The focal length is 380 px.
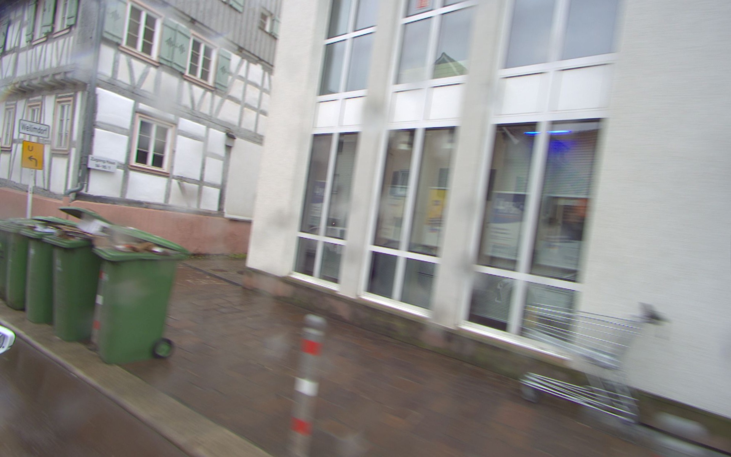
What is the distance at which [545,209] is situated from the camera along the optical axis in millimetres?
4926

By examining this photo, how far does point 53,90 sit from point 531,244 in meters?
12.4

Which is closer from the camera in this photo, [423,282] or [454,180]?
[454,180]

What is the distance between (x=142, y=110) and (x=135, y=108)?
16 cm

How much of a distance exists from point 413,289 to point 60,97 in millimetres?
10262

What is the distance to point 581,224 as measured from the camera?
15.0 feet

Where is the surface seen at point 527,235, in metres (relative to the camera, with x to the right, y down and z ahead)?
(1.99, -0.04, 4.68)

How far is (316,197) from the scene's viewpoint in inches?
294

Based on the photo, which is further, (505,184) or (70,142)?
(70,142)

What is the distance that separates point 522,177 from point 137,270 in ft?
15.2

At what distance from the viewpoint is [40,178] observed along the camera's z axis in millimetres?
10446

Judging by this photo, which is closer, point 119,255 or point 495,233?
point 119,255

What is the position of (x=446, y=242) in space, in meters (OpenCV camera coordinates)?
(1.10, 0.04, 5.17)

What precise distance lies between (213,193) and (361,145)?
7442 mm

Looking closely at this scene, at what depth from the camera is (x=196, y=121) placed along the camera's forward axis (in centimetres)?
1119

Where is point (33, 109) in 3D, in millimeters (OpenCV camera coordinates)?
(-9618, -3584, 10839)

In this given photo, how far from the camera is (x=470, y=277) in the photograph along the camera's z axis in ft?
16.7

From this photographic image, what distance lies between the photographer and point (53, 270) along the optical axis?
13.9ft

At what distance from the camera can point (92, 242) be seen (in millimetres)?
3833

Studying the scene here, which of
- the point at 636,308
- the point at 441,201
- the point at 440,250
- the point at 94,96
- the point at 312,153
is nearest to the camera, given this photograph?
the point at 636,308

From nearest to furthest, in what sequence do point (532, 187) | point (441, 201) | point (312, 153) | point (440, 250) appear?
point (532, 187) < point (440, 250) < point (441, 201) < point (312, 153)

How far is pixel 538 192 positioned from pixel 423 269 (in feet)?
6.56

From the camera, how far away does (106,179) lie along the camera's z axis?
31.2 ft
